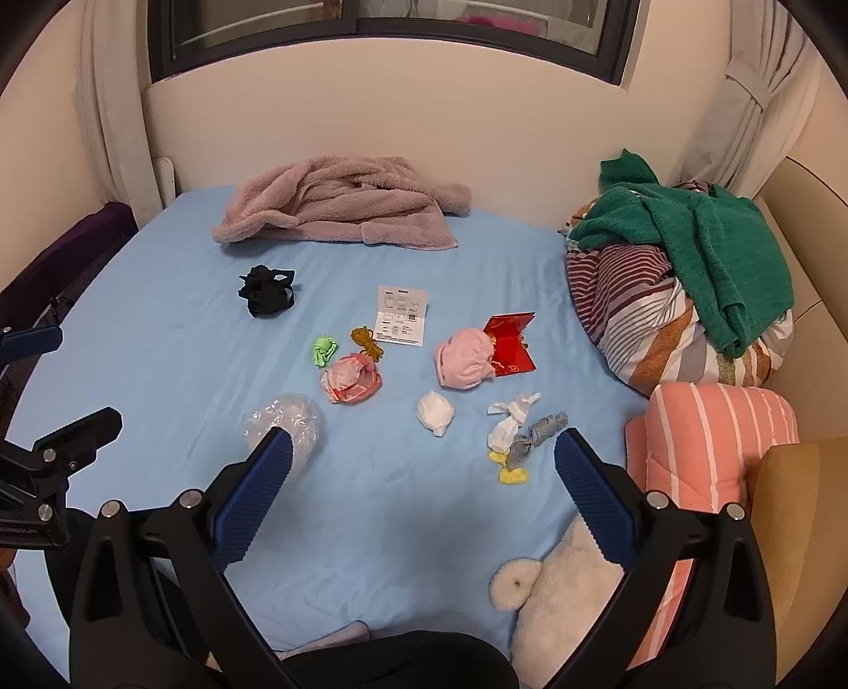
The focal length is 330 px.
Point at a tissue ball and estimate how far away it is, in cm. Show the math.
Location: (435, 412)
Opposite edges: (420, 399), (449, 425)
Size in the image = √((449 − 420)² + (425 − 399)²) = 39 px
Actual size ≈ 5.7 cm
Depth = focal length × actual size / size in the image = 330 × 5.7 / 39 = 48.2 cm
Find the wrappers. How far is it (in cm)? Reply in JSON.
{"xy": [517, 434], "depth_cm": 47.7}
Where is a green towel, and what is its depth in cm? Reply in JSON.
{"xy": [685, 250], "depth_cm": 43.5}
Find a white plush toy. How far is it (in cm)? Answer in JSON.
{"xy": [557, 599], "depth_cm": 26.5}
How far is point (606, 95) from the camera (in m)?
0.543
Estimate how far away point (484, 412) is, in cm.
50.0
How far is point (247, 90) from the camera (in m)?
0.660
